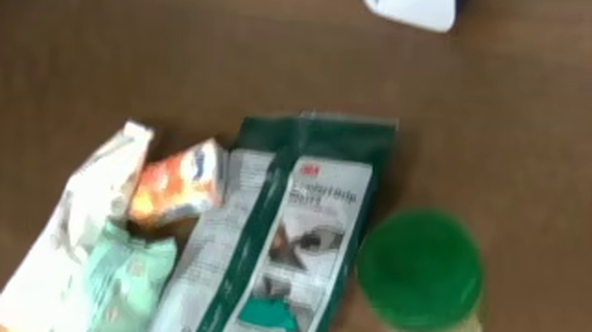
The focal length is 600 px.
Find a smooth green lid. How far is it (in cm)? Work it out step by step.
Location: (419, 266)
Opposite edges: (393, 216), (449, 327)
Span in pixels = √((449 - 393)² + (327 - 216)²) = 124 px
True span ≈ 6.6 cm
Distance = focal length · true span / span in pixels = 600 · 6.6 / 124 = 31.9 cm
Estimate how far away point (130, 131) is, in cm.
48.8
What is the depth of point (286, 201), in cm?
43.8
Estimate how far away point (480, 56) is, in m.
0.472
